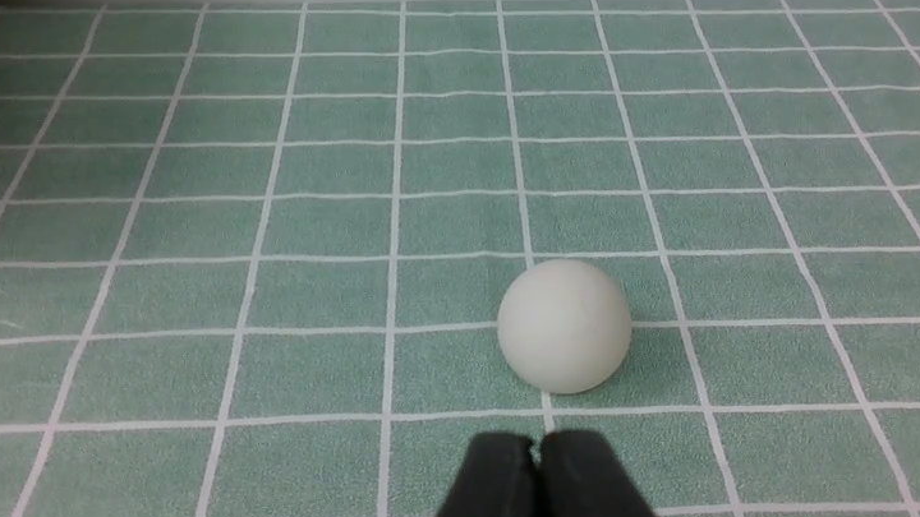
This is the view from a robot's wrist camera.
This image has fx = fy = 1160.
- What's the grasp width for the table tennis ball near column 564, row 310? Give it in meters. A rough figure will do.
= 0.04
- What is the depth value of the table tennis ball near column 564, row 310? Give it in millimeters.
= 340
